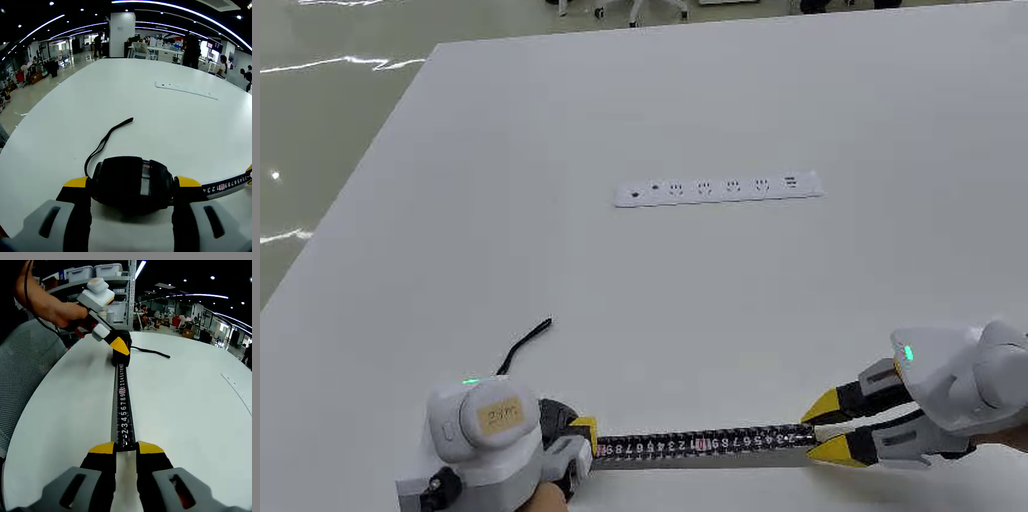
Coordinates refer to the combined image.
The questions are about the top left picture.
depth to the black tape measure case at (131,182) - 7.1 centimetres
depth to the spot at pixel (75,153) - 18.1 centimetres
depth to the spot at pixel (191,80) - 49.2 centimetres
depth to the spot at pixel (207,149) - 17.8 centimetres
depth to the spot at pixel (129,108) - 27.5 centimetres
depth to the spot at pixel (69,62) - 397.3 centimetres
